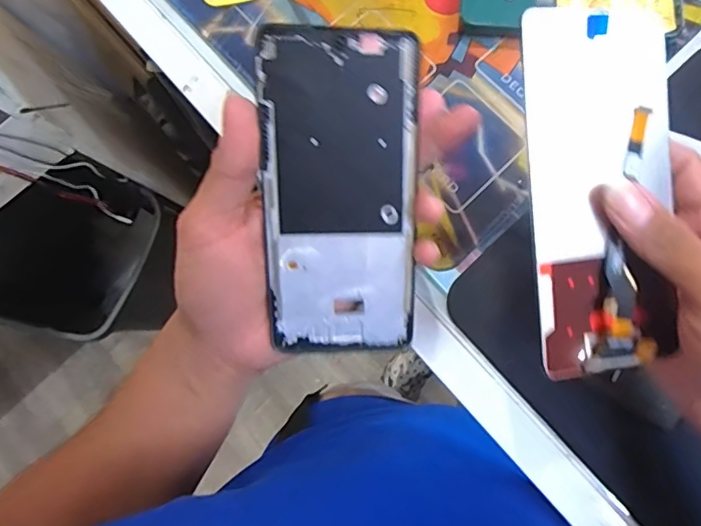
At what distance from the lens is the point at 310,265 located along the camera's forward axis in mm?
277

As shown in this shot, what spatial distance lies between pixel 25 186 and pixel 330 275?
0.774 m

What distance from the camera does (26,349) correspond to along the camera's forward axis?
64.01 inches

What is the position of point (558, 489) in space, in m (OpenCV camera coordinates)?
(0.132, 0.141, 0.323)

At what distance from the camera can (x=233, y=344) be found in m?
0.296

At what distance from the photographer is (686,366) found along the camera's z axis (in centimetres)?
22.2

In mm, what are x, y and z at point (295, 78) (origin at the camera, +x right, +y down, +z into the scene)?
(-24, -86, 238)

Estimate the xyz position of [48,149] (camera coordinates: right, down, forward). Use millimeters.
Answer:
(-435, -176, 845)

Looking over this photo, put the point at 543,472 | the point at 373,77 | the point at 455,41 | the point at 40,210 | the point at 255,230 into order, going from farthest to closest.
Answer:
the point at 40,210
the point at 455,41
the point at 543,472
the point at 255,230
the point at 373,77

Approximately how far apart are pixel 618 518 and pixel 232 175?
30.3cm

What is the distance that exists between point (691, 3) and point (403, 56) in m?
0.280

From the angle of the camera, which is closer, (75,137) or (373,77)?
(373,77)

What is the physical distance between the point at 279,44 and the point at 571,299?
0.175 meters

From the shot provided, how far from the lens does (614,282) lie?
8.50 inches

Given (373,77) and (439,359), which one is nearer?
(373,77)

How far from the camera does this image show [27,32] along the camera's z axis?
119.6 centimetres

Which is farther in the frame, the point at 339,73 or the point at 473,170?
the point at 473,170

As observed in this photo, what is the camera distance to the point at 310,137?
9.79 inches

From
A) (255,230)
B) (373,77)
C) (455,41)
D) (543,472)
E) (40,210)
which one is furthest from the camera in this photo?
(40,210)

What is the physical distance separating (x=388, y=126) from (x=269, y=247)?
0.085m

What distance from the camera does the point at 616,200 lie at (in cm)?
20.7

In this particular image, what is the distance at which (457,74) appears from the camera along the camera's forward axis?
0.368 m
